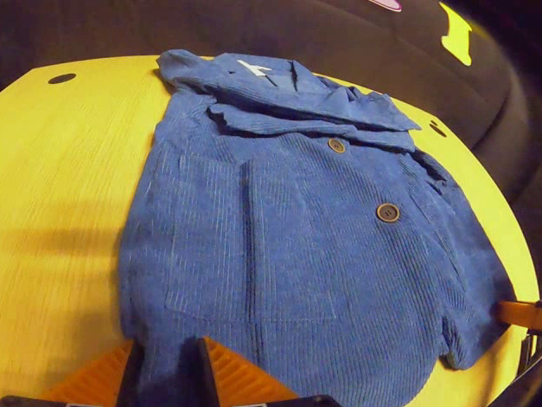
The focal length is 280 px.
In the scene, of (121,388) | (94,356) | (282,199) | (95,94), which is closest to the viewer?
(121,388)

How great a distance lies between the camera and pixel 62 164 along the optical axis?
20.4 centimetres

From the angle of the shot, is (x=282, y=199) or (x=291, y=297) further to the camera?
(x=282, y=199)

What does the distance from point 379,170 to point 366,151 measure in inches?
1.46

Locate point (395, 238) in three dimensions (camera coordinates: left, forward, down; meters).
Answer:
(-0.114, 0.230, 0.028)

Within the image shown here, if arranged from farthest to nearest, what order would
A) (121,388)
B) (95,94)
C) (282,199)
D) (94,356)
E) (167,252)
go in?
1. (95,94)
2. (282,199)
3. (167,252)
4. (94,356)
5. (121,388)

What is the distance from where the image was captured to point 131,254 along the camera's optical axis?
0.155 m

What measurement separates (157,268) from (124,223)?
5.4 centimetres

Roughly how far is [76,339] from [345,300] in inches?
7.12

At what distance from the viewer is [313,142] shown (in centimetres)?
30.0

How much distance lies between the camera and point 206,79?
33.1 centimetres

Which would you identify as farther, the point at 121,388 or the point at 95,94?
the point at 95,94

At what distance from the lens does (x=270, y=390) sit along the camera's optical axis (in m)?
0.085

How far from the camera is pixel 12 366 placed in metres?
0.079

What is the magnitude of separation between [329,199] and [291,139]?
0.089 meters

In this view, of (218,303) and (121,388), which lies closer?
(121,388)

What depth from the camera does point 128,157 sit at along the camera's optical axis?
22.9 cm

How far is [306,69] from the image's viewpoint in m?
0.499

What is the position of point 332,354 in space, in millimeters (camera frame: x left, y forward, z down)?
(-48, 151, 102)

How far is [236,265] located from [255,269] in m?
0.013

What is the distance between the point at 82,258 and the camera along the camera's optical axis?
0.492ft

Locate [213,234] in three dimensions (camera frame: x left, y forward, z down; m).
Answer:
(0.041, 0.191, 0.025)

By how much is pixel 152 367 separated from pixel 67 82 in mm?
486
